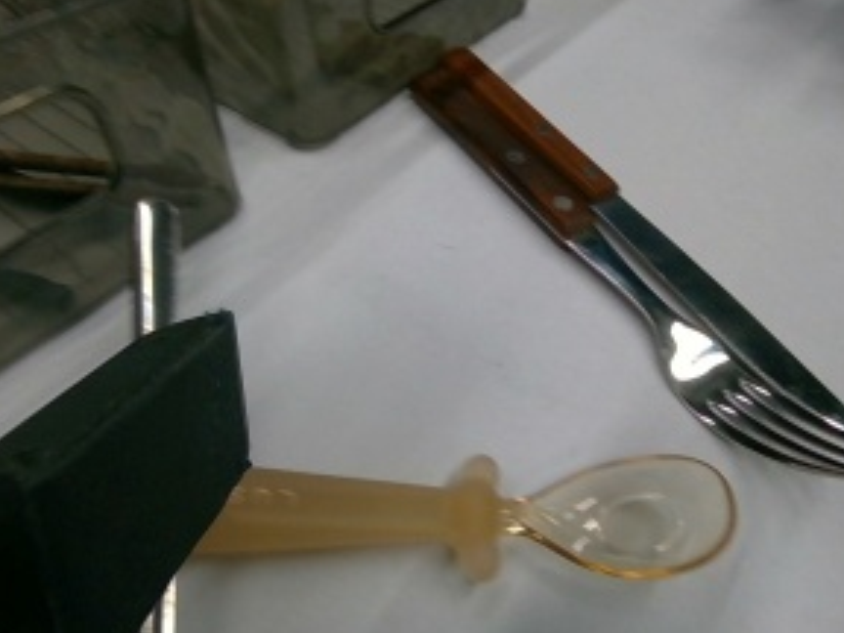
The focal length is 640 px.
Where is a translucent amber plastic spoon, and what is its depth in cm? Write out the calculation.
Pixel: (634, 520)
Opposite edges: (464, 464), (464, 572)
Apparent span = 572 - 464 = 108 px
Real span ~ 2.4 cm
Depth = focal length * real span / apparent span = 640 * 2.4 / 108 = 14.2 cm
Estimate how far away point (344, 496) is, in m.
0.135
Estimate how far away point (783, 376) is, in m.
0.177
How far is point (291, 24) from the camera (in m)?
0.191
